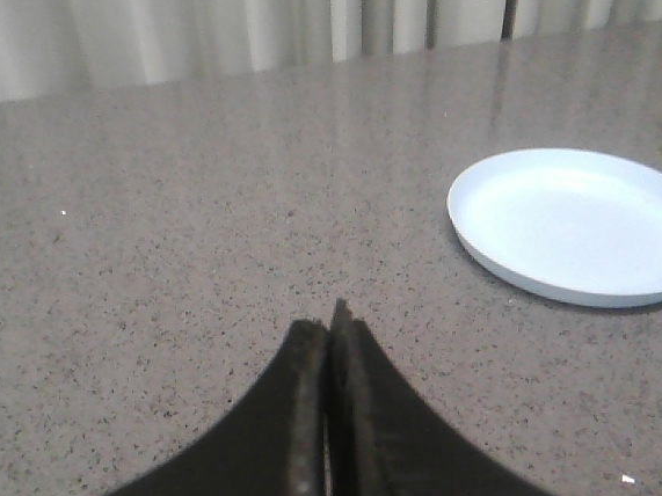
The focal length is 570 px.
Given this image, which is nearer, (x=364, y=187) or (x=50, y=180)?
(x=364, y=187)

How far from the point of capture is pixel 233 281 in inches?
15.47

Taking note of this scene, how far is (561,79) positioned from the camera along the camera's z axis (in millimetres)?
665

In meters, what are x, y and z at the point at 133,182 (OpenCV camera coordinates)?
(-0.177, -0.059, 0.512)

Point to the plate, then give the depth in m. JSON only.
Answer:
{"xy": [580, 223], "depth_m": 0.425}

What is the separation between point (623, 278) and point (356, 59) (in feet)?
1.620

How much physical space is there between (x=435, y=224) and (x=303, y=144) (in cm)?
18.4

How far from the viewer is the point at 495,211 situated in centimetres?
44.2

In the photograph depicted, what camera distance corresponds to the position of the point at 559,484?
266mm

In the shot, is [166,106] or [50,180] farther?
[166,106]

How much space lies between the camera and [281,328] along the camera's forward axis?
35.4 centimetres

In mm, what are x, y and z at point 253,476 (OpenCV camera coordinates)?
(-9, 26, 65)

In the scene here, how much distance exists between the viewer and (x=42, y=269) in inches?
16.28

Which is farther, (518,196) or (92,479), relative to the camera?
(518,196)

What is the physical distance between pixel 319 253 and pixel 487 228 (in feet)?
0.417

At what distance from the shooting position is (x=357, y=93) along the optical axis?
66.2 cm

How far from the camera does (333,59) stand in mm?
758
